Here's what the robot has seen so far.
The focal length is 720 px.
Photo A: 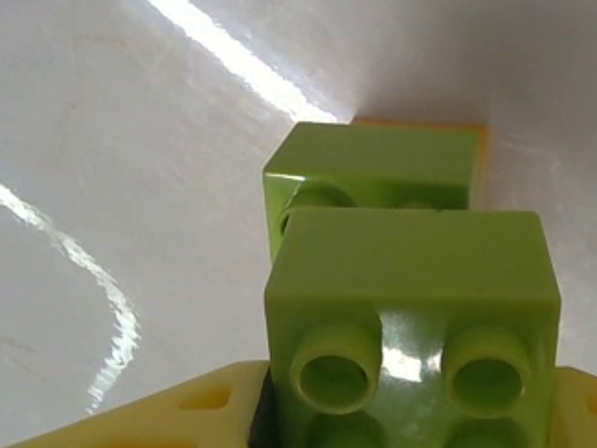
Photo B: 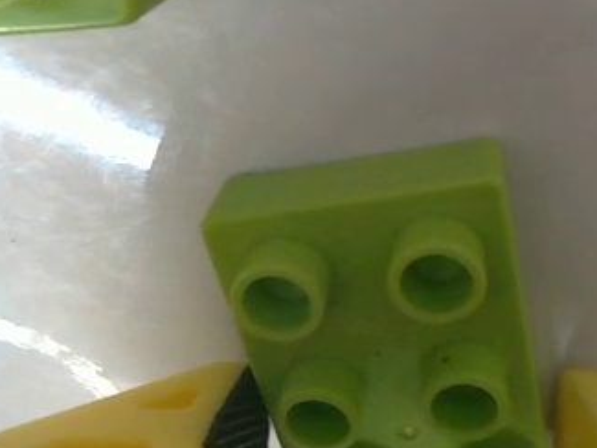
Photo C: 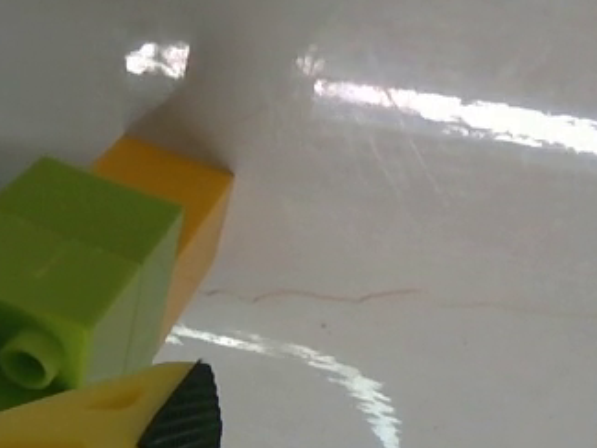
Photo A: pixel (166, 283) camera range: 208 mm.
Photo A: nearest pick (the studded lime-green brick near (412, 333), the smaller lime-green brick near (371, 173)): The studded lime-green brick.
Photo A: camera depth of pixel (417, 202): 113 mm.
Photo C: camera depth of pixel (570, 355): 199 mm.
